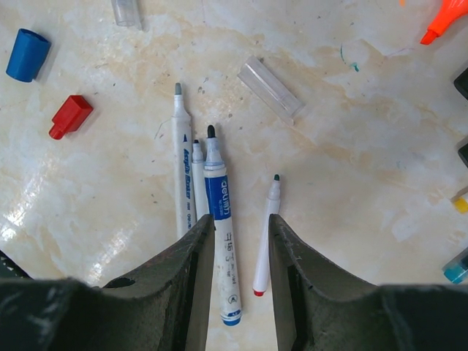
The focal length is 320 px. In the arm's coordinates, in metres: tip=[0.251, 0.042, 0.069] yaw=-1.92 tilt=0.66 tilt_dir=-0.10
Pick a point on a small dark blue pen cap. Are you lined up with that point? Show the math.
Small dark blue pen cap: at (31, 47)
Spot straight below the gripper: (260, 189)
Error right in the image ≈ -0.148 m
Error up in the image ≈ 0.089 m
Image right, in the arm's axes = (cos(yaw), sin(yaw)) = (cos(-1.92), sin(-1.92)) = (-0.342, -0.940)
Image up, in the arm's axes = (-sin(yaw), cos(yaw)) = (0.940, -0.342)
Move = error right × image right + error up × image up = -0.148 × (-0.342, -0.940) + 0.089 × (0.940, -0.342) = (0.134, 0.109) m
Target = tip + move = (0.251, 0.042) + (0.134, 0.109) = (0.385, 0.151) m
Distance to move = √(0.134² + 0.109²) = 0.173 m
Lined up (within 0.02 m)? 0.173 ≥ 0.02, so no
